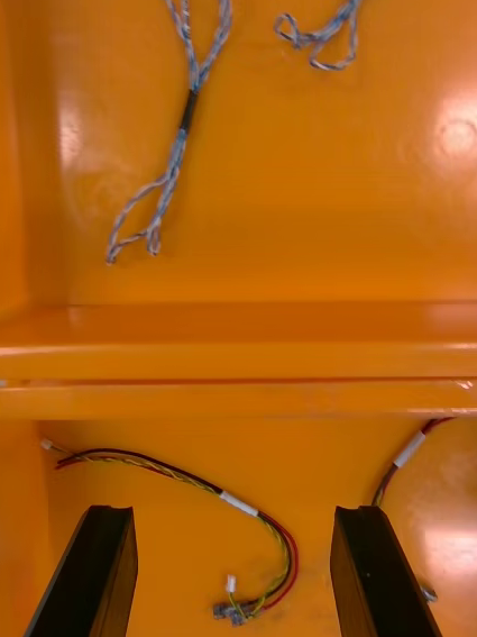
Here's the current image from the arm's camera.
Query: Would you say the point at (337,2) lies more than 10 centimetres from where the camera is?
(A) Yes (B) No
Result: (A) Yes
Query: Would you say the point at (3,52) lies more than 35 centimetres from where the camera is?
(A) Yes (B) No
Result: (B) No
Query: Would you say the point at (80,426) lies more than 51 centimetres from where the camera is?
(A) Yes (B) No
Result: (B) No
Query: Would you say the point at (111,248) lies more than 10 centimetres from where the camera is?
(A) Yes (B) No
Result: (A) Yes
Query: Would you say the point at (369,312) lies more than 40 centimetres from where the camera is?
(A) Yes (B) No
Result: (B) No
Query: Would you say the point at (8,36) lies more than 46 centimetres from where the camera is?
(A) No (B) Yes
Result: (A) No
